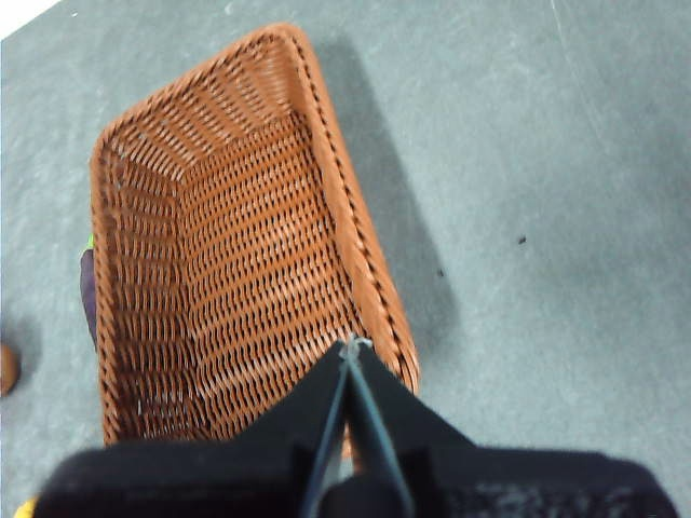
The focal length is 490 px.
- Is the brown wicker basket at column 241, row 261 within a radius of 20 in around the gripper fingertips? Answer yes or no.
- Yes
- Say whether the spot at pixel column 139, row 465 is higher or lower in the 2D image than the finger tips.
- Lower
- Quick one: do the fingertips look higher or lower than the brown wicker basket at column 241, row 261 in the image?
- Lower
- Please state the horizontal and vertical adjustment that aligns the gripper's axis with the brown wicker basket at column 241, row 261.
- 3.2 in to the left; 2.3 in down
